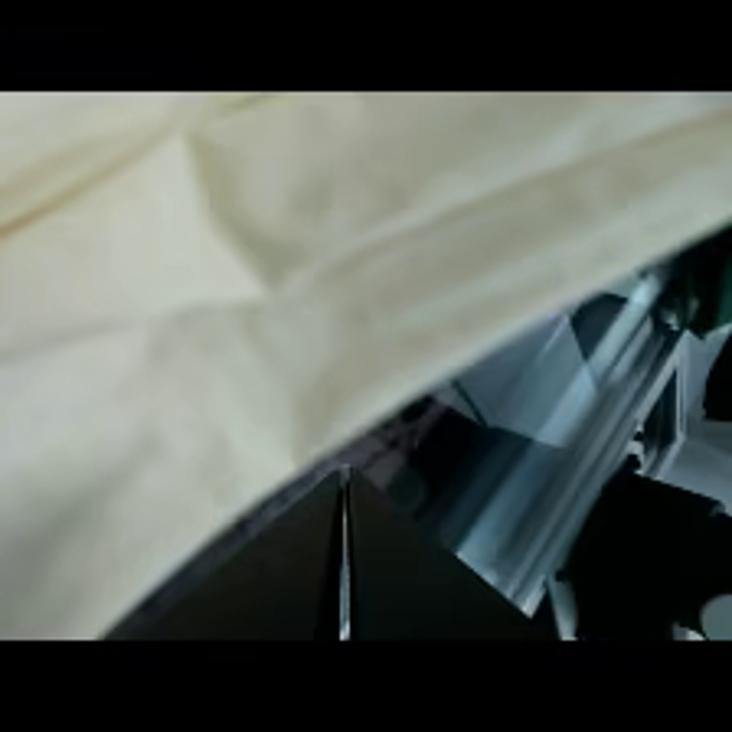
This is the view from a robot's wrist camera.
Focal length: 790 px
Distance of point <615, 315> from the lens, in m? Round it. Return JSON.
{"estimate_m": 0.53}

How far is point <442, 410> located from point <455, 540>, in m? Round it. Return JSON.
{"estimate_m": 0.09}

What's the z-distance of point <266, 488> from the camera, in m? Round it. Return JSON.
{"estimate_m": 0.29}

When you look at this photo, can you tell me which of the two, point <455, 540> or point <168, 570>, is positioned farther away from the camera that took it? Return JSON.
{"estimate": "point <455, 540>"}

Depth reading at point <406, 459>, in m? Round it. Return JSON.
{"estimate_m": 0.39}

